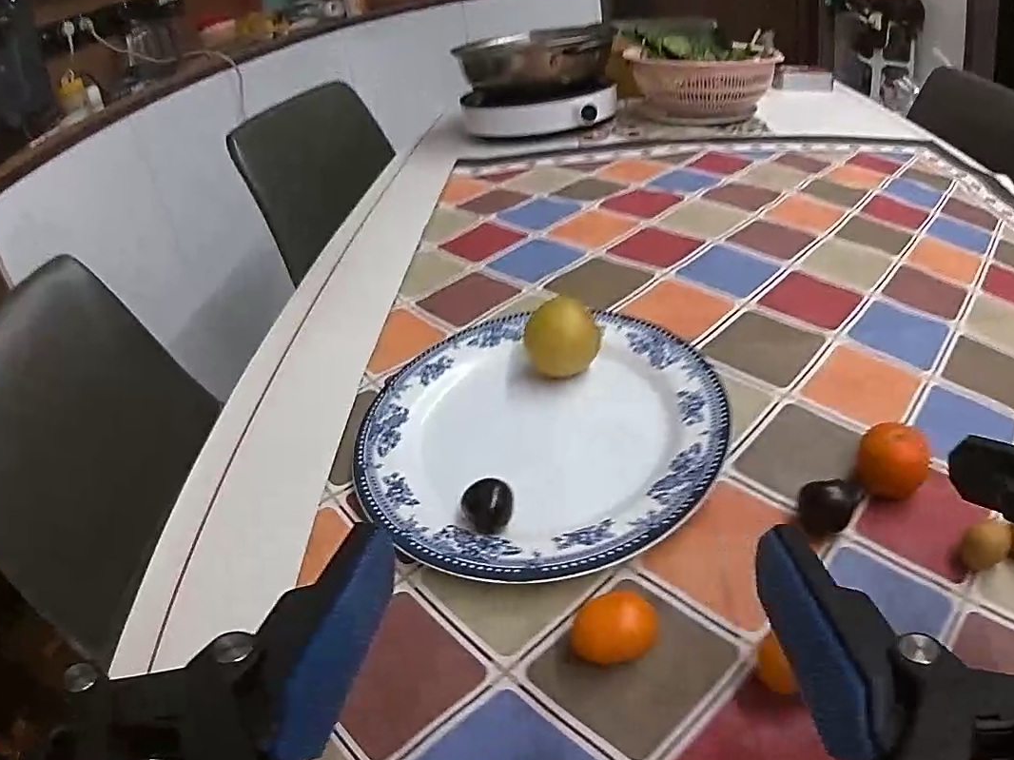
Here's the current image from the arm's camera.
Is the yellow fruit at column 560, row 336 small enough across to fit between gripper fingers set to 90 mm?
Yes.

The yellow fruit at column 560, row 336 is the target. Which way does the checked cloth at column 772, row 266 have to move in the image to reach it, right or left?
Left.

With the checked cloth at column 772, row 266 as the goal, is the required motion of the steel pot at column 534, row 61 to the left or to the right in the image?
Right.

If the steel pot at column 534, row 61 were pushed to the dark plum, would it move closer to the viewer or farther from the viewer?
Closer.

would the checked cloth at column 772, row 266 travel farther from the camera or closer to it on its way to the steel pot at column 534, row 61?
Farther.

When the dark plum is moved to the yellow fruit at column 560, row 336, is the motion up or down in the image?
Up.

